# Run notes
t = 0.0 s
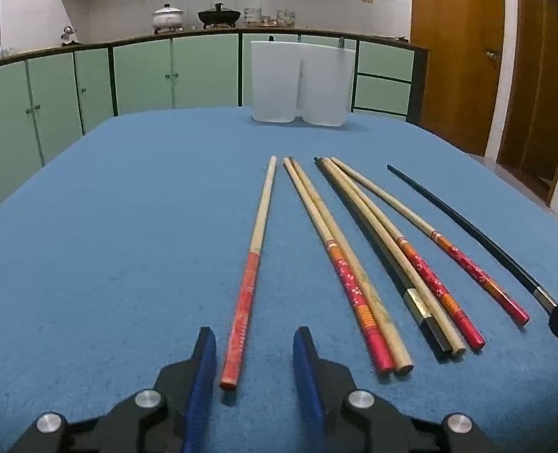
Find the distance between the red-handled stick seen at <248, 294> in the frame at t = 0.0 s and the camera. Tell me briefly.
Looks like 149 millimetres.

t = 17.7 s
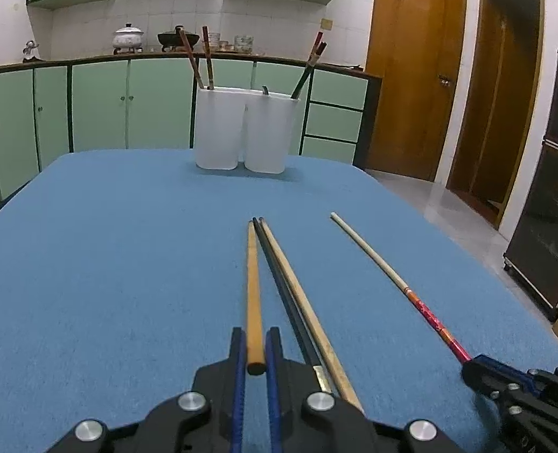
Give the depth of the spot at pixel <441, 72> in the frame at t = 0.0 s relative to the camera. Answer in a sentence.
The camera is 2337 millimetres from the spot at pixel <441, 72> in the frame at t = 0.0 s.

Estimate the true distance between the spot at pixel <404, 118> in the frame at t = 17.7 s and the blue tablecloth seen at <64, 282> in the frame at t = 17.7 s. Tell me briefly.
Approximately 2963 millimetres.

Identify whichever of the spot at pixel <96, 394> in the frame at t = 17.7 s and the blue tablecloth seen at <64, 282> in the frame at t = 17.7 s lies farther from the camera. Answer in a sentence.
I'd go with the blue tablecloth seen at <64, 282> in the frame at t = 17.7 s.

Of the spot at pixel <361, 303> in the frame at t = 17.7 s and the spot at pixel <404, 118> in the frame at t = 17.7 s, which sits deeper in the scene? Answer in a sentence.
The spot at pixel <404, 118> in the frame at t = 17.7 s is deeper.

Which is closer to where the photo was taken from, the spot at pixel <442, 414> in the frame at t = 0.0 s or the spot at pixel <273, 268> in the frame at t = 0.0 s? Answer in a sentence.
Pretty sure it's the spot at pixel <442, 414> in the frame at t = 0.0 s.

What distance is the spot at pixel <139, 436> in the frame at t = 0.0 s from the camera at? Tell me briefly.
I'd say 57 millimetres.

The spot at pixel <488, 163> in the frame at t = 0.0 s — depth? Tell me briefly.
Maybe 2421 millimetres.

